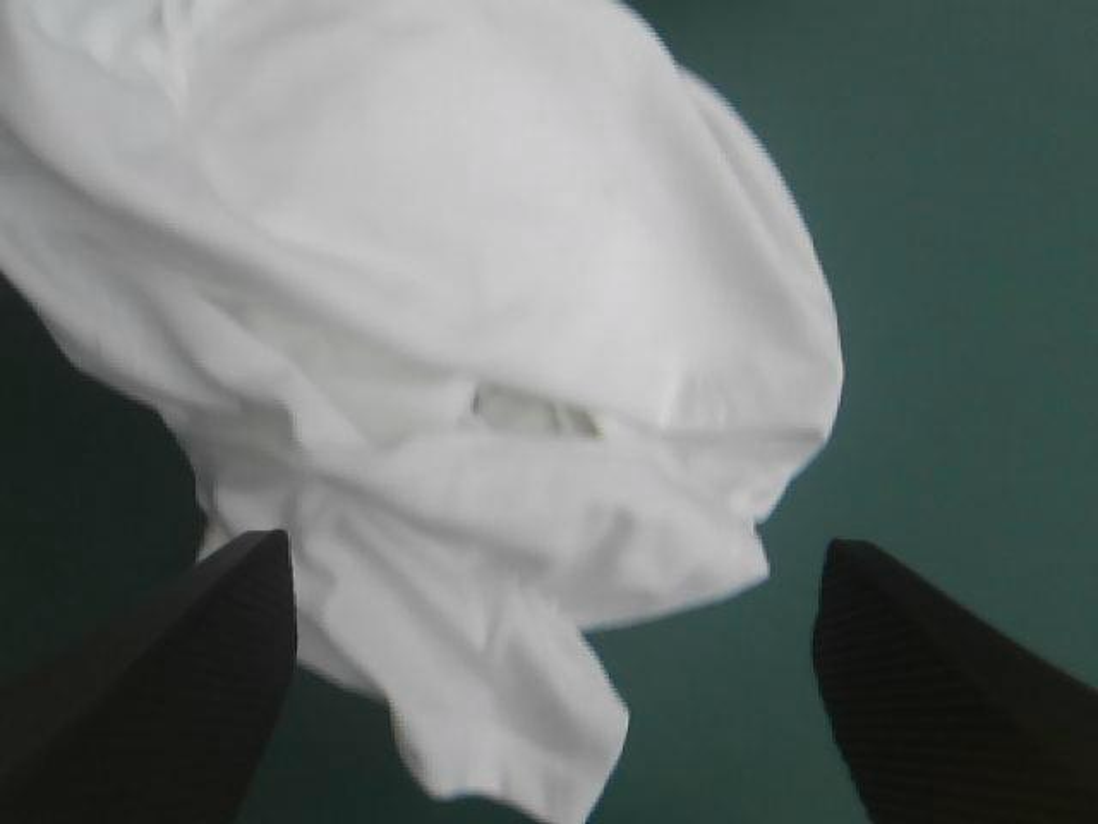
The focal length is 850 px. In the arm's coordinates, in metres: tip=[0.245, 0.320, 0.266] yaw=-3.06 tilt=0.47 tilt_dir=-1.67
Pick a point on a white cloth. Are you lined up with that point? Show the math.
White cloth: at (615, 378)
Going straight down, the gripper lands at: (505, 517)
Offset right in the picture: about 0.036 m
Offset up in the picture: about 0.048 m
Picture right, in the arm's axes = (cos(yaw), sin(yaw)) = (cos(-3.06), sin(-3.06)) = (-0.997, -0.082)
Picture up, in the arm's axes = (-sin(yaw), cos(yaw)) = (0.082, -0.997)
Move = offset right * picture right + offset up * picture up = 0.036 * (-0.997, -0.082) + 0.048 * (0.082, -0.997) = (-0.032, -0.051) m
New position = tip + move = (0.245, 0.320) + (-0.032, -0.051) = (0.213, 0.269) m
Length of the move = sqrt((-0.032)^2 + (-0.051)^2) = 0.060 m
Lined up (within 0.02 m)? 0.060 >= 0.02, so no
